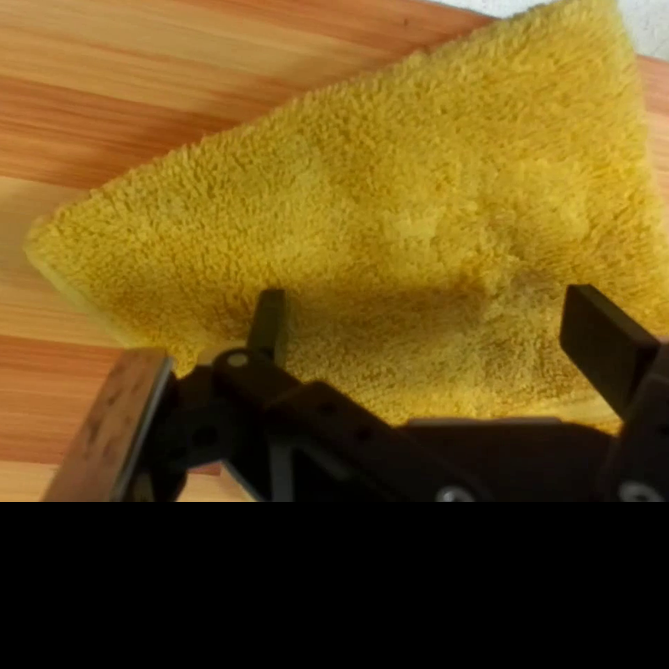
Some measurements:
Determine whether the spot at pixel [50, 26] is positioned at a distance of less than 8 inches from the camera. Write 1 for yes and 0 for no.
1
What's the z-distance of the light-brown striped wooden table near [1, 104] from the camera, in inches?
6.0 inches
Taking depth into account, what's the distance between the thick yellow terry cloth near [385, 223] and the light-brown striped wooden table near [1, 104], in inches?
4.7 inches
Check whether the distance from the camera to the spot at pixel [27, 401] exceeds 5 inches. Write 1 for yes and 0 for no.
1
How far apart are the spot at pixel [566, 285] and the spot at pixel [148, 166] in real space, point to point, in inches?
5.6 inches
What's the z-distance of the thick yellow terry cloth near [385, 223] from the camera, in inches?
6.3 inches
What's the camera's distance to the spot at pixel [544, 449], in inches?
3.5 inches
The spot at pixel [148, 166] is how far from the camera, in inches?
6.0 inches
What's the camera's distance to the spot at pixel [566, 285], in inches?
6.8 inches
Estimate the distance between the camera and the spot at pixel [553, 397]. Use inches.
7.3 inches
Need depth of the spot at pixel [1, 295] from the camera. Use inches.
7.0 inches
